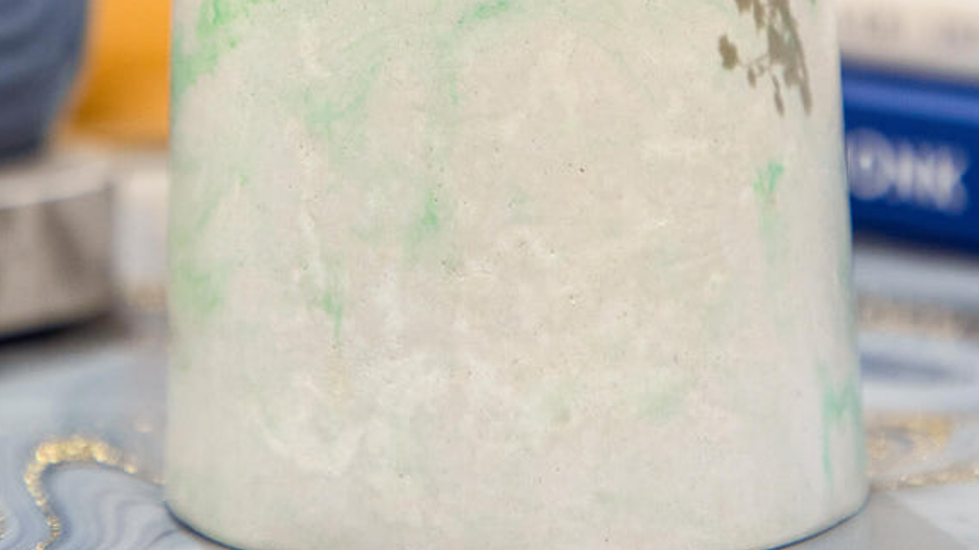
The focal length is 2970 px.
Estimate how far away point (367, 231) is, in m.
0.39
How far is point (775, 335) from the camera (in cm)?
40.0
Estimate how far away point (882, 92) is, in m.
0.56
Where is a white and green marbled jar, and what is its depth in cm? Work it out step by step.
Pixel: (509, 236)
Opposite edges: (172, 145), (850, 333)
Size in pixels = sqrt((850 - 172)^2 + (333 - 145)^2) = 704 px
Physical size: about 9.3 cm
Distance = focal length * physical size / size in pixels = 2970 * 9.3 / 704 = 39.2 cm
